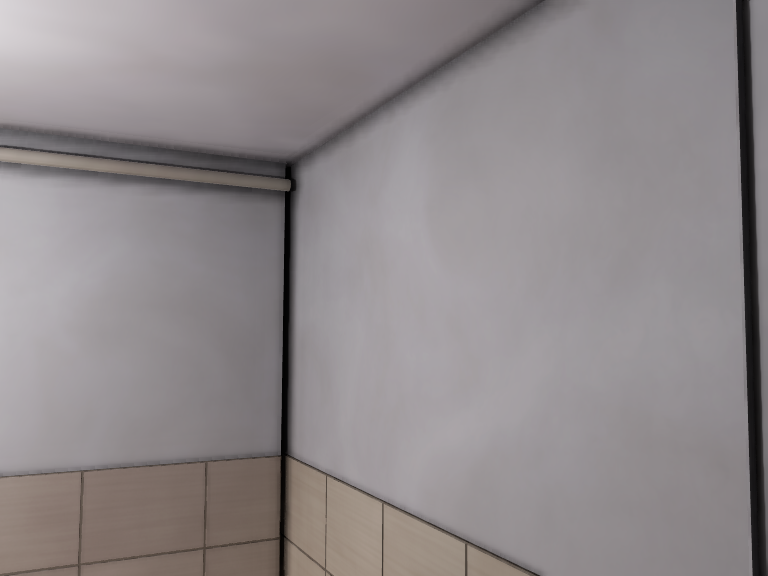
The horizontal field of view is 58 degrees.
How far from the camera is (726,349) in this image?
612 millimetres

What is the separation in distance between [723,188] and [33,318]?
130.0cm

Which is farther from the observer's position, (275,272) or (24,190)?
(275,272)

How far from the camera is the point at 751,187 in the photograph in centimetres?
41.2

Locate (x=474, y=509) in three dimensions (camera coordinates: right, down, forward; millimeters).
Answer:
(124, 305, 948)

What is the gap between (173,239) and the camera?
60.83 inches

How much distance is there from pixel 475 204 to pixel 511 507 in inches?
16.13

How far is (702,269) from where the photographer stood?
2.091 feet

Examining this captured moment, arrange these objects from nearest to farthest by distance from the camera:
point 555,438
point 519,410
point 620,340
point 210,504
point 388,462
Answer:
1. point 620,340
2. point 555,438
3. point 519,410
4. point 388,462
5. point 210,504

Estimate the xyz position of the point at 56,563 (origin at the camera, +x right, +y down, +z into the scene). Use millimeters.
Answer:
(-664, 559, 1398)

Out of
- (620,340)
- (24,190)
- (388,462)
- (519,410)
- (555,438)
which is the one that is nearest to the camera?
(620,340)

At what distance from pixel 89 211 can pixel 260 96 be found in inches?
20.40

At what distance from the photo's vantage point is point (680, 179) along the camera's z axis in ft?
2.175

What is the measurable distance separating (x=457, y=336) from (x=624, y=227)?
34.1 cm

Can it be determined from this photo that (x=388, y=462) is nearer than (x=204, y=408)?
Yes

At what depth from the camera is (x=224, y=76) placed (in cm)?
111.3

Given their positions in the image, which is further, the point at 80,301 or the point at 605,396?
the point at 80,301

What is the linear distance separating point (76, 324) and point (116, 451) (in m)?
0.282

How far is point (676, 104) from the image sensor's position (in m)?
0.670

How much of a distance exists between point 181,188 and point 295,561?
2.884 ft

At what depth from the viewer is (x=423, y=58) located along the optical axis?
103.6 centimetres

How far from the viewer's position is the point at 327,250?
146.2 centimetres

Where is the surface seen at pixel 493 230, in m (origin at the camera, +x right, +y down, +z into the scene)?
(0.148, -0.078, 0.932)
